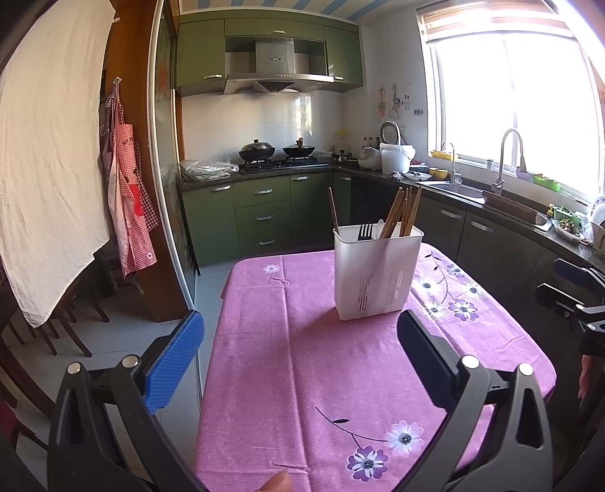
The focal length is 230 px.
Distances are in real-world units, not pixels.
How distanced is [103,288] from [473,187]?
10.035 ft

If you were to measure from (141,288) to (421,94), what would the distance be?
2492mm

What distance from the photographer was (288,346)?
35.1cm

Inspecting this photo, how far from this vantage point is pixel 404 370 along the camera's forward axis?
0.939ft

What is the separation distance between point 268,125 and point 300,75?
644 millimetres

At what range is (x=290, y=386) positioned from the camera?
11.12 inches

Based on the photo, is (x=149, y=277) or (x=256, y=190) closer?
(x=149, y=277)

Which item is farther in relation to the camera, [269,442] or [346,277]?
[346,277]

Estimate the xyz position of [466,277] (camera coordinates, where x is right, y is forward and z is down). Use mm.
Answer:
(417, 472, 74)

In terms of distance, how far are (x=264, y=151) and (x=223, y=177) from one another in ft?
1.424

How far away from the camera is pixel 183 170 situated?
1.583 m

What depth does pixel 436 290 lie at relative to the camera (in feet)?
1.477

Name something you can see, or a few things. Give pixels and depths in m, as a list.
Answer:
- black fork (365,230): 0.386 m
- white utensil caddy (376,270): 0.352 m
- pink floral tablecloth (287,379): 0.294 m

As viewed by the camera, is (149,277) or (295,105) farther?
(295,105)

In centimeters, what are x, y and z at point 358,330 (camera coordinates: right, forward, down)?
(10.1, 37.4, 14.1)

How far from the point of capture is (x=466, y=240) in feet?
2.869

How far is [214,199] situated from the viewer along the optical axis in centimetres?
169.4

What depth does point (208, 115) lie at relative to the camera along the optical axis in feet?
6.006
